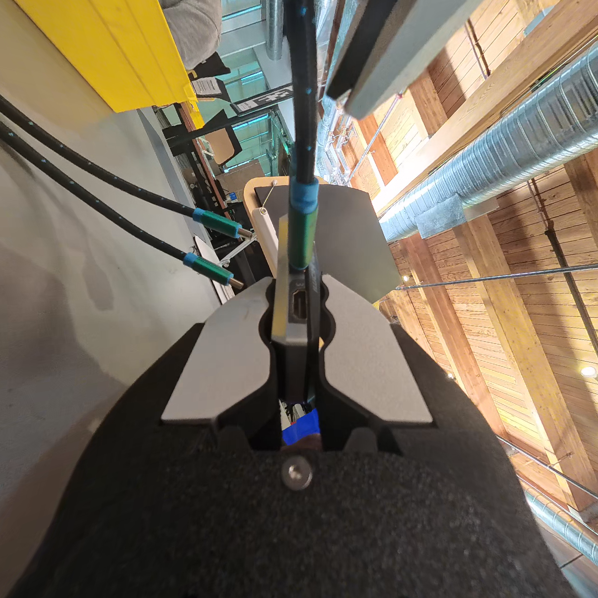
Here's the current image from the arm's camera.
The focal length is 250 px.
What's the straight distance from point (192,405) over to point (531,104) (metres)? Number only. 2.35
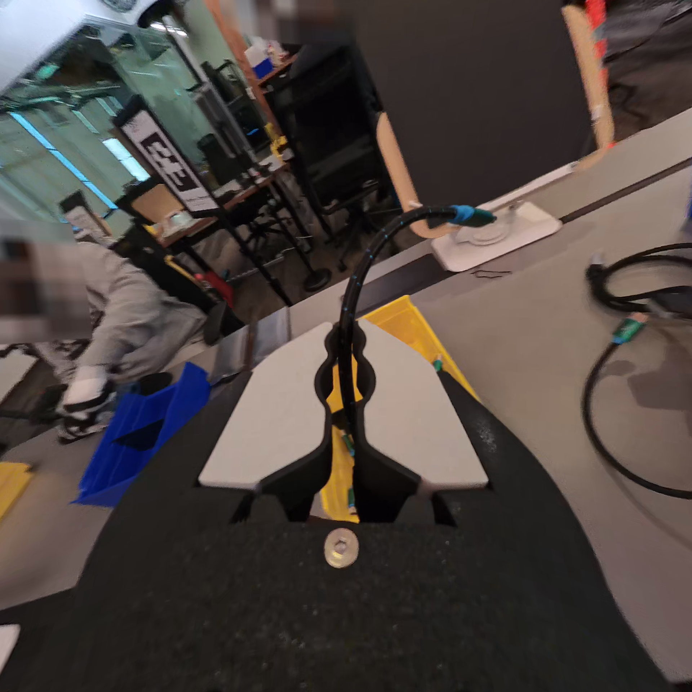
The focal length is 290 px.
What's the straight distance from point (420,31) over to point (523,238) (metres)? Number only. 0.40
